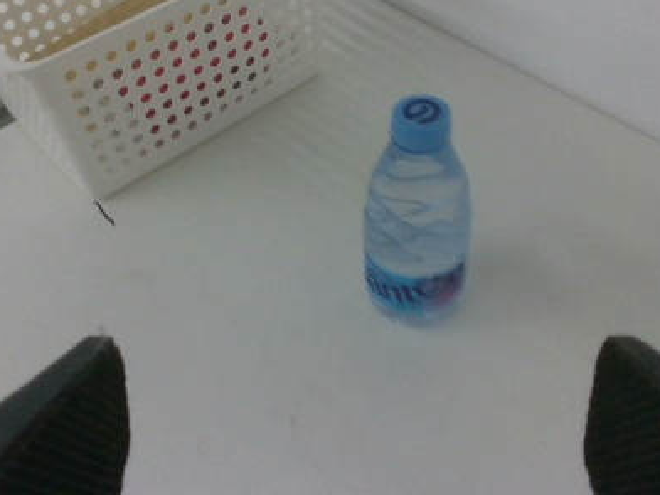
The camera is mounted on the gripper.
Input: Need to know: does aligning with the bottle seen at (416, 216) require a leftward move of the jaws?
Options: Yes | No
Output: No
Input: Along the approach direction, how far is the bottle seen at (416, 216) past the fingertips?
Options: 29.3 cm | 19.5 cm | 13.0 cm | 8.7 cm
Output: 29.3 cm
